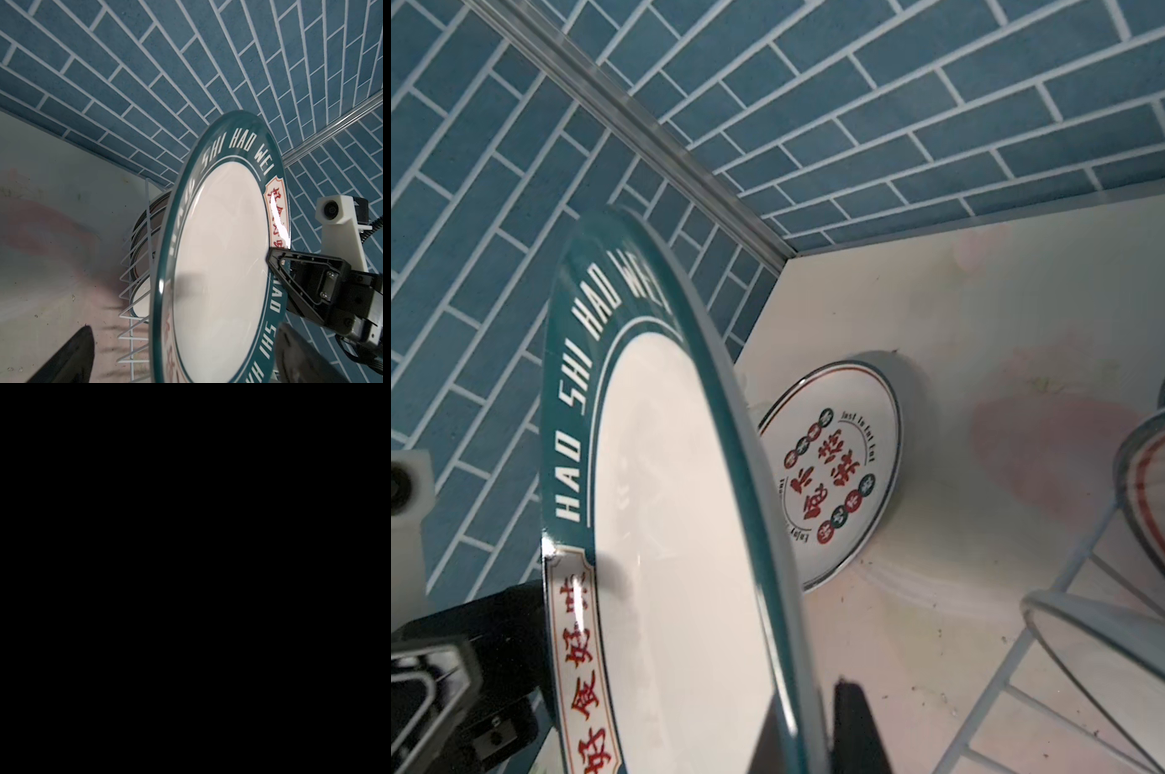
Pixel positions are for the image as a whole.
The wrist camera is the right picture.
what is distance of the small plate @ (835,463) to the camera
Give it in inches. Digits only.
19.4
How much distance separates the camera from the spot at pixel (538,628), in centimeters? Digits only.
25.6
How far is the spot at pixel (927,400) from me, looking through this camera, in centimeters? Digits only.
45.1
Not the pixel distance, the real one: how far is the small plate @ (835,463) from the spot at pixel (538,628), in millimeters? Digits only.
286
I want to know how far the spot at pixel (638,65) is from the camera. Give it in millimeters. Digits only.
613
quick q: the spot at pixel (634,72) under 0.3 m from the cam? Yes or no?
no
